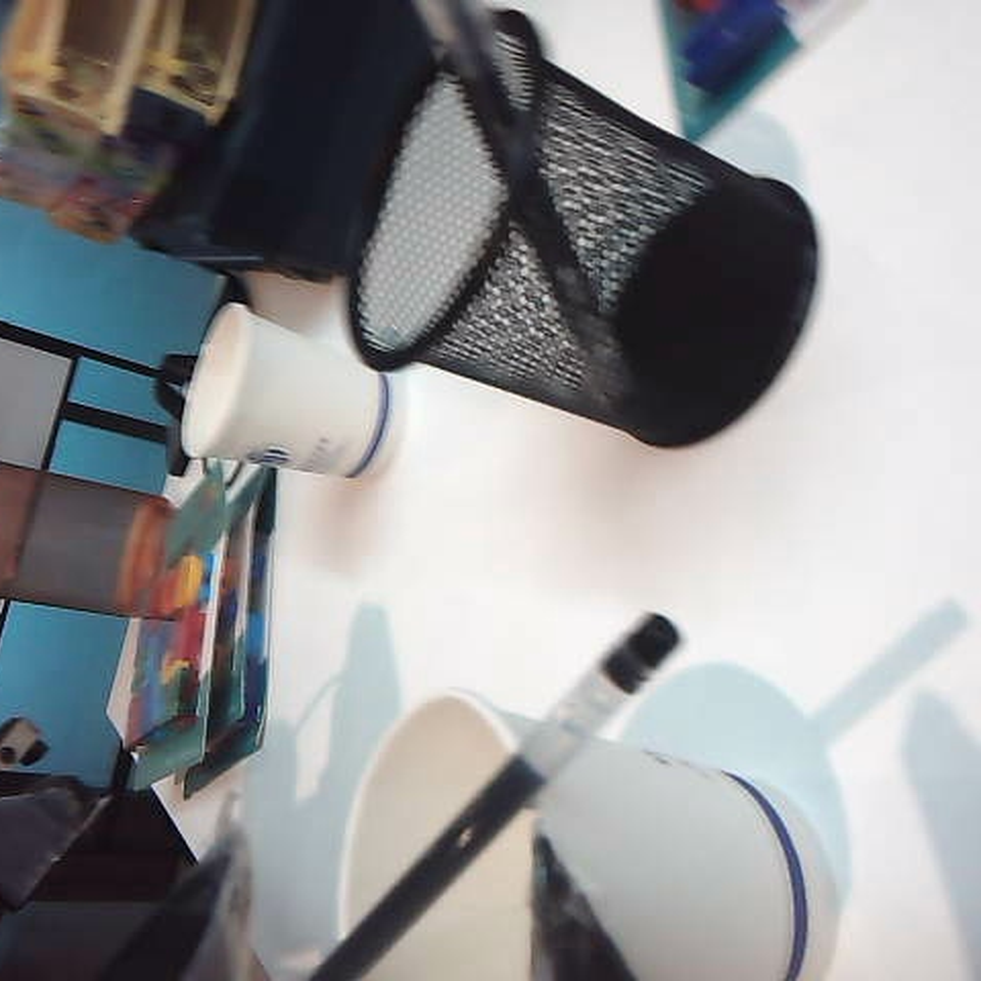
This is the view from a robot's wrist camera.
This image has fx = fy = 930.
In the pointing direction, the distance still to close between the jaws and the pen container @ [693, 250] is 7 inches.
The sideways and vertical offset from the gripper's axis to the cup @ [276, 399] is 3 inches left and 4 inches down.
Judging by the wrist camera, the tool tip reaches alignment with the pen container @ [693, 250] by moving up.
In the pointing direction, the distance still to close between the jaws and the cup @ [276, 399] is 12 inches.
